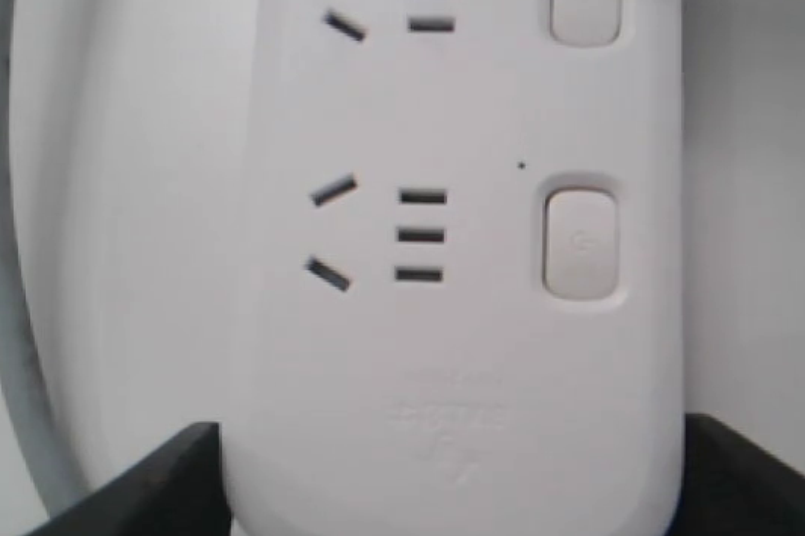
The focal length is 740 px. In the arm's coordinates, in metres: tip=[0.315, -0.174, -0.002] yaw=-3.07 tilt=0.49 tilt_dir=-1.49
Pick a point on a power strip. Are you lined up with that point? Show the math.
Power strip: at (455, 391)
Spot straight below the gripper: (451, 502)
Error right in the picture ≈ 0.000 m
Error up in the picture ≈ 0.017 m
Picture right, in the arm's axes = (cos(yaw), sin(yaw)) = (cos(-3.07), sin(-3.07)) = (-0.997, -0.072)
Picture up, in the arm's axes = (-sin(yaw), cos(yaw)) = (0.072, -0.997)
Move = error right × picture right + error up × picture up = 0.000 × (-0.997, -0.072) + 0.017 × (0.072, -0.997) = (0.001, -0.017) m
New position = tip + move = (0.315, -0.174) + (0.001, -0.017) = (0.316, -0.191) m
Length of the move = √(0.001² + (-0.017)²) = 0.017 m
Lined up (within 0.02 m)? 0.017 < 0.02, so yes
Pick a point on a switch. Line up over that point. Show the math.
Switch: at (580, 216)
Spot straight below the gripper: (451, 502)
Error right in the picture ≈ 0.019 m
Error up in the picture ≈ 0.044 m
Picture right, in the arm's axes = (cos(yaw), sin(yaw)) = (cos(-3.07), sin(-3.07)) = (-0.997, -0.072)
Picture up, in the arm's axes = (-sin(yaw), cos(yaw)) = (0.072, -0.997)
Move = error right × picture right + error up × picture up = 0.019 × (-0.997, -0.072) + 0.044 × (0.072, -0.997) = (-0.016, -0.045) m
New position = tip + move = (0.315, -0.174) + (-0.016, -0.045) = (0.299, -0.219) m
Length of the move = √((-0.016)² + (-0.045)²) = 0.048 m
Already lined up (within 0.02 m)? 0.048 ≥ 0.02, so no
